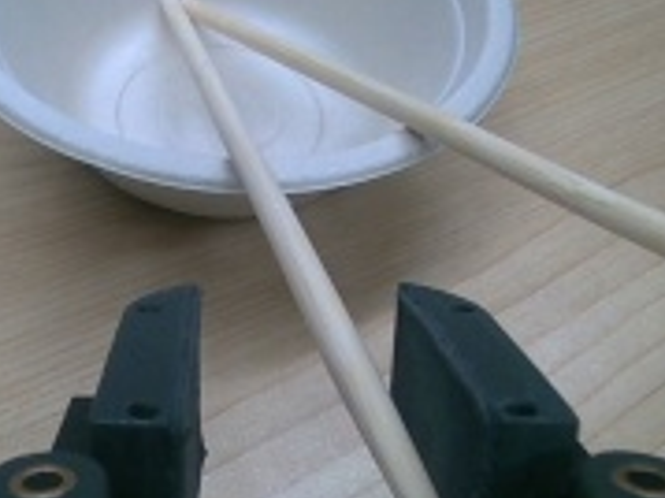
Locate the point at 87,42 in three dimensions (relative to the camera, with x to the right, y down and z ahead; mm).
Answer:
(-67, -56, 218)

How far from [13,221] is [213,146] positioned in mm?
56

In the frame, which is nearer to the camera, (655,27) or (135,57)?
(135,57)

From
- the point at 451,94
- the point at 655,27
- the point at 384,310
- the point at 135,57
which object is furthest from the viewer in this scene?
the point at 655,27

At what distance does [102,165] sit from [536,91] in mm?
153

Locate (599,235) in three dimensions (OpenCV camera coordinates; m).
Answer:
(0.070, -0.003, 0.228)

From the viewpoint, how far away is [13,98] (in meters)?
0.156

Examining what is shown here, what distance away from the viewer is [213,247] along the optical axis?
0.665 ft

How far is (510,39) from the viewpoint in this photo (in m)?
0.193

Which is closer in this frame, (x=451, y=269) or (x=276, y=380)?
(x=276, y=380)

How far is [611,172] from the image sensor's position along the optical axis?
24.4 cm

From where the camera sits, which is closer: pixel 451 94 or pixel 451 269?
pixel 451 94

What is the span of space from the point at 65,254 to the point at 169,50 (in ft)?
0.242

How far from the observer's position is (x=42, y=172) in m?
0.207

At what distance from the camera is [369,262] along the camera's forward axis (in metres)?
0.209

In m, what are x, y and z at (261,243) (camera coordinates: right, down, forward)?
(-0.019, -0.001, 0.207)

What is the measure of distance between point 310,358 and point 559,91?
0.416 ft

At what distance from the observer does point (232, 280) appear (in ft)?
0.648

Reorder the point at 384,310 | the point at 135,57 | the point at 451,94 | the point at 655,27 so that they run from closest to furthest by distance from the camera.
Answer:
the point at 451,94 → the point at 384,310 → the point at 135,57 → the point at 655,27

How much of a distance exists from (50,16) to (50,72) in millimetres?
16

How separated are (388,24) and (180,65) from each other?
0.194 feet

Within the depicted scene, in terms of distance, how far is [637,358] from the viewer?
206 mm

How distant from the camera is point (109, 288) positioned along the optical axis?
19.0cm
